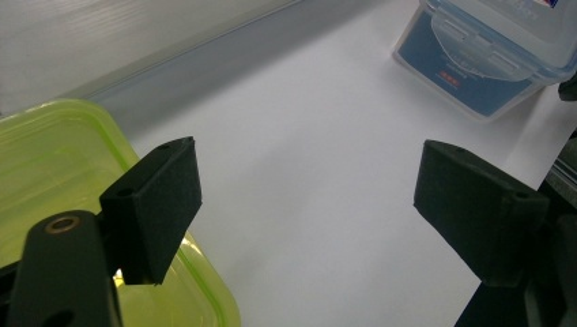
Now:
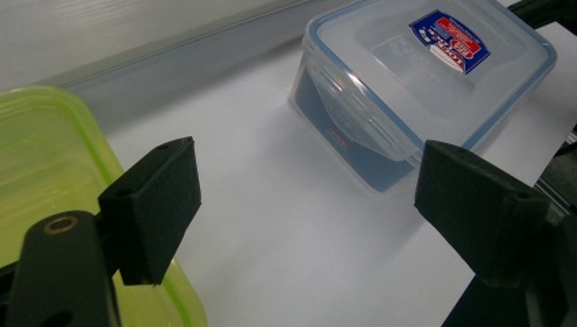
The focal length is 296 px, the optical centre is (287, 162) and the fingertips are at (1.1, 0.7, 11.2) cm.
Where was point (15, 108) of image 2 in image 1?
[46, 121]
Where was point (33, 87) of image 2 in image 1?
[58, 101]
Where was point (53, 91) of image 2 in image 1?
[77, 103]
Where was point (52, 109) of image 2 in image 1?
[78, 120]
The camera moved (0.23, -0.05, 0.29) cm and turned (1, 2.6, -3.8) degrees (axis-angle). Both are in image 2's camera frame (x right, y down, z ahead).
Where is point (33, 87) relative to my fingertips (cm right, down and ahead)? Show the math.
In image 1: (58, 101)
Lens distortion: small
With the camera's turn undone = (58, 101) rotated by (-1, -2.6, 3.8) degrees = (41, 88)
Shift in x = 41 - 33 = 8 px, too small to triangulate
Estimated depth ≈ 13.8 cm
Right of the camera ≈ -12.0 cm
Down from the camera ≈ -3.5 cm
Offset = (right, down, depth) - fingertips = (-12.0, -3.5, 13.8) - (1.1, 0.7, 11.2) = (-13.1, -4.2, 2.6) cm
Between the fingers? no
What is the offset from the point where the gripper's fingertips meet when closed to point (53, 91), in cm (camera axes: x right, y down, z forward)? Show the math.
In image 1: (77, 103)
Lens distortion: small
With the camera's turn undone = (77, 103) rotated by (-1, -2.6, 3.8) degrees = (61, 92)
Shift in x = 61 - 53 = 8 px, too small to triangulate
Estimated depth ≈ 14.1 cm
Right of the camera ≈ -11.3 cm
Down from the camera ≈ -3.4 cm
Offset = (right, down, depth) - fingertips = (-11.3, -3.4, 14.1) - (1.1, 0.7, 11.2) = (-12.4, -4.1, 2.9) cm
Between the fingers? no
